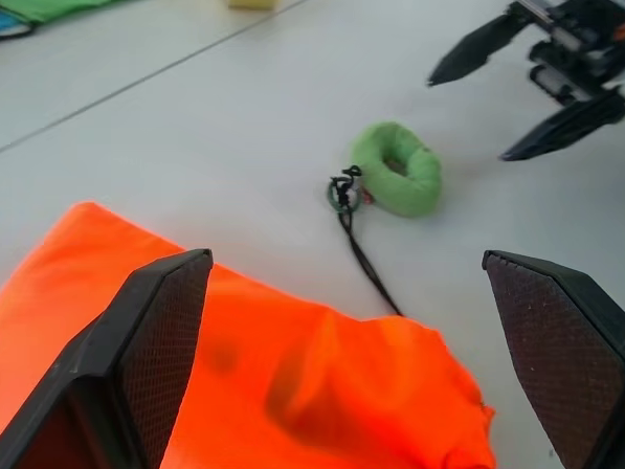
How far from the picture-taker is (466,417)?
0.146 metres

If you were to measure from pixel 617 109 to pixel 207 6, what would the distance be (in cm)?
35.2

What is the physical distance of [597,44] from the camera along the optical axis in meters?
0.228

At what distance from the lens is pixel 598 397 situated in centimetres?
6.4

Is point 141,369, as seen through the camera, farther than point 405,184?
No

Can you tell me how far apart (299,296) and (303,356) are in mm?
44

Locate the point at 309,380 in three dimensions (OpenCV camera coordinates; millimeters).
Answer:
(-1, 53, 150)

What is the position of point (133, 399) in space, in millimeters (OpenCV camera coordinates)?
(-28, 26, 64)

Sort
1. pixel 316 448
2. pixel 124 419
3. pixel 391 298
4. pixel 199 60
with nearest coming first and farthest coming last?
pixel 124 419
pixel 316 448
pixel 391 298
pixel 199 60

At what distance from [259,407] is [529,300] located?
0.321ft

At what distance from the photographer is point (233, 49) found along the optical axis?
1.125ft

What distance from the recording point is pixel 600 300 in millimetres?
71

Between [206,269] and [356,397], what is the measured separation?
3.01 inches

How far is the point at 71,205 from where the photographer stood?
8.31 inches

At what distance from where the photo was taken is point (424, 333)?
163 mm

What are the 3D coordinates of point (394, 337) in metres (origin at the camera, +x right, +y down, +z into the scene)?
(0.032, 0.040, 0.162)

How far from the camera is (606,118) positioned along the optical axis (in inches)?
9.54

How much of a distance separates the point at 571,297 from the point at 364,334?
3.85 inches

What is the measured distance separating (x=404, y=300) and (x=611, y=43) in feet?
0.603

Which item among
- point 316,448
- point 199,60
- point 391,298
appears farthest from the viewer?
point 199,60

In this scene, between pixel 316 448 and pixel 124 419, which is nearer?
pixel 124 419

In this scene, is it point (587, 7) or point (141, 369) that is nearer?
point (141, 369)

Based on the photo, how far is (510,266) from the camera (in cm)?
9.5
